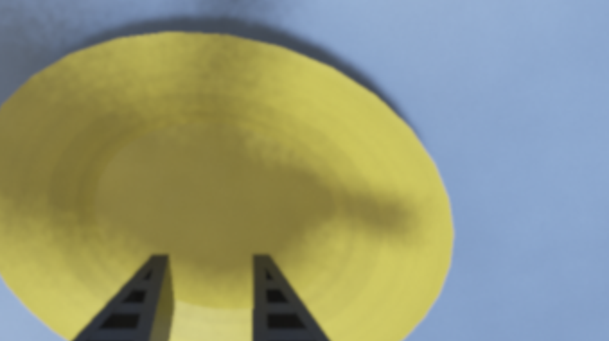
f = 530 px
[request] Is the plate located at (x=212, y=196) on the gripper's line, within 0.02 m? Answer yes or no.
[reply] yes
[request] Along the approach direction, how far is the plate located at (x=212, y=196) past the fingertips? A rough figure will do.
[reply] 5 cm
